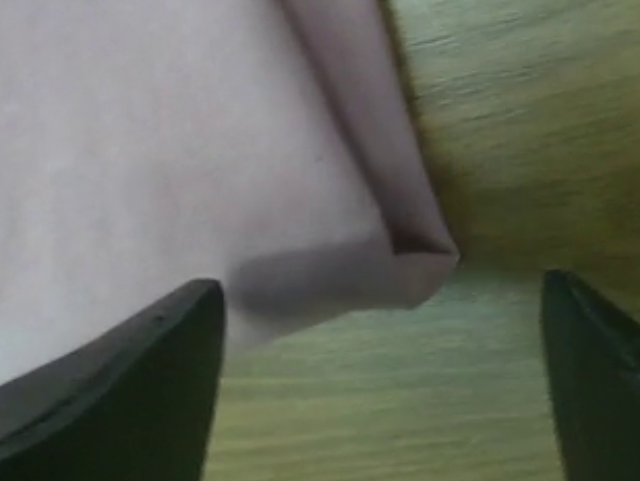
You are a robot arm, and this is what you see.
[request] From where the camera stands, is the surface at x=628, y=280 or the surface at x=54, y=326 closer?
[reply] The surface at x=628, y=280
[request] Does the surface at x=572, y=179 appear closer to the camera than the surface at x=226, y=260 in this picture? (Y/N)
[reply] Y
[request] If I'm looking through this camera, how far away is the surface at x=481, y=334? No need to be exact.
[reply] 0.17 meters
[request] What is the depth value of the surface at x=636, y=312? No need to be exact.
[reply] 0.15 meters
